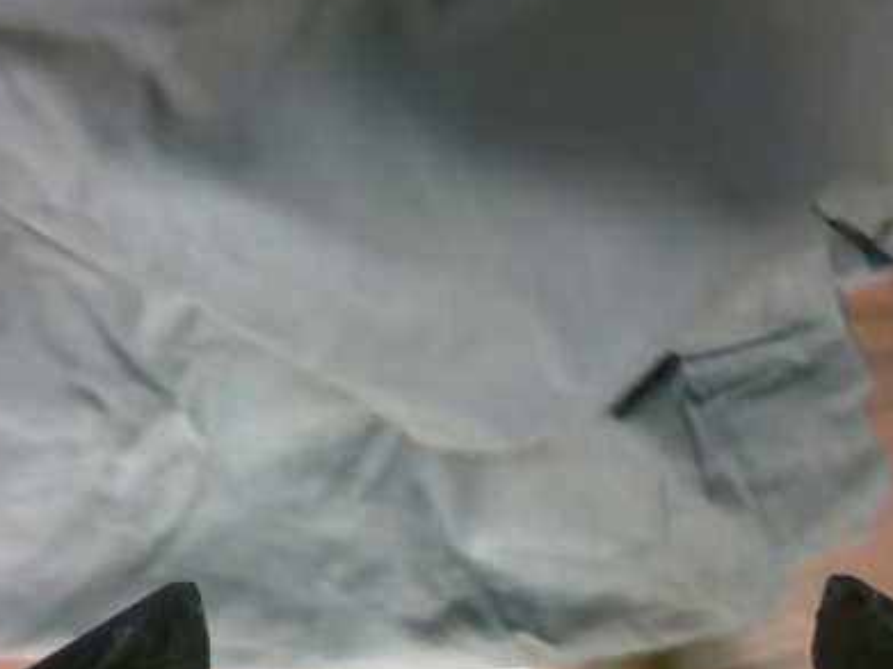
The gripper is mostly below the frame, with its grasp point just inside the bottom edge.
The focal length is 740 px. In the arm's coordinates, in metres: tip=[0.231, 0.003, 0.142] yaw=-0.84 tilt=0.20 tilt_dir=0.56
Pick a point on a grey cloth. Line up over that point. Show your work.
Grey cloth: pixel (266, 236)
Where the gripper would land: (491, 374)
Offset right in the image ~ -0.070 m
Offset up in the image ~ 0.041 m
Image right, in the arm's axes = (cos(yaw), sin(yaw)) = (cos(-0.84), sin(-0.84)) = (0.667, -0.745)
Image up, in the arm's axes = (-sin(yaw), cos(yaw)) = (0.745, 0.667)
Move = offset right * image right + offset up * image up = -0.070 * (0.667, -0.745) + 0.041 * (0.745, 0.667) = (-0.016, 0.079) m
Target = tip + move = (0.231, 0.003) + (-0.016, 0.079) = (0.215, 0.082) m
Length of the move = sqrt((-0.016)**2 + 0.079**2) = 0.081 m
Already lined up (within 0.02 m)? 0.081 >= 0.02, so no
